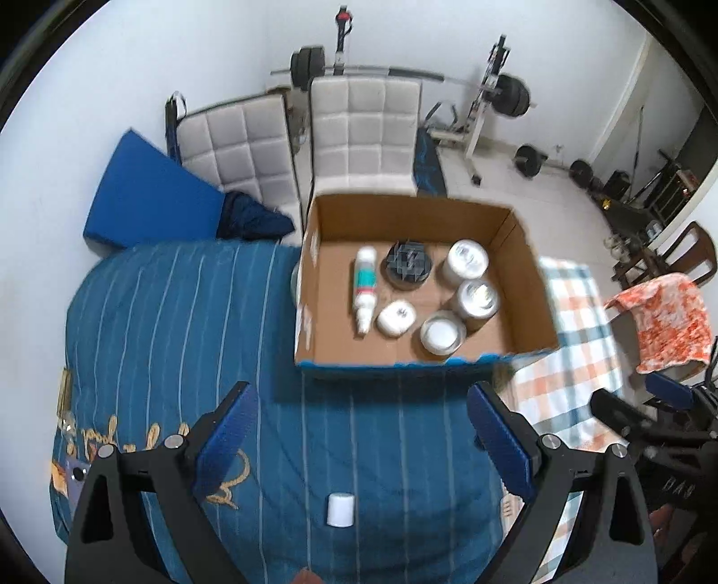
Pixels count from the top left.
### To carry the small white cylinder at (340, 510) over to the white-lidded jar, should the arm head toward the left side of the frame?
no

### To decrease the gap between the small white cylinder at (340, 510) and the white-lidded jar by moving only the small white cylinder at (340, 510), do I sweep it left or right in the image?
right

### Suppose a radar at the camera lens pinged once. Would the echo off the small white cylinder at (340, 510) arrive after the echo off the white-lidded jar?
no

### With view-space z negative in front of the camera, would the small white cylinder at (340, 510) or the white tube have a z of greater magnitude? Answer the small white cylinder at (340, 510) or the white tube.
the white tube

